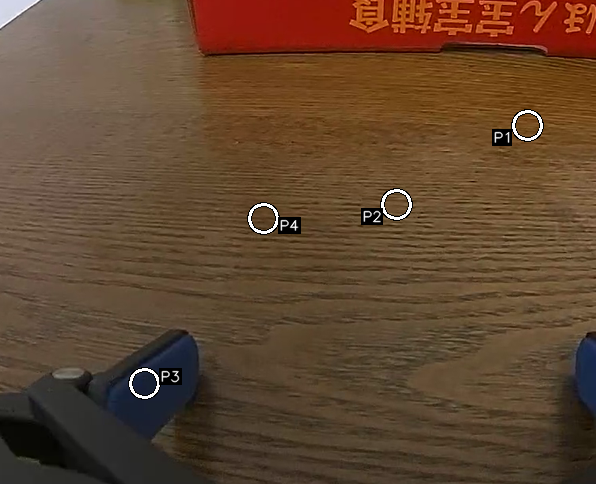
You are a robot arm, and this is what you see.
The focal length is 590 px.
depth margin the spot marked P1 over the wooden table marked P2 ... 0.032 meters
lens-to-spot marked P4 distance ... 0.209 meters
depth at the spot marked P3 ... 0.119 meters
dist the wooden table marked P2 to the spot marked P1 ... 0.081 meters
